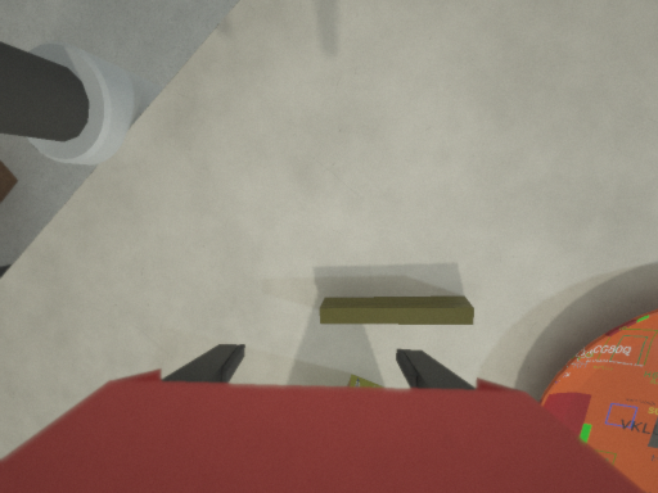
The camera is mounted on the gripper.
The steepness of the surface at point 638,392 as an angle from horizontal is 0 deg.
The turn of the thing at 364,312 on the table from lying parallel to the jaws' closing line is 6 deg.
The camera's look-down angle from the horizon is 76 deg.
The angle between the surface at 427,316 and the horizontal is 0 deg.
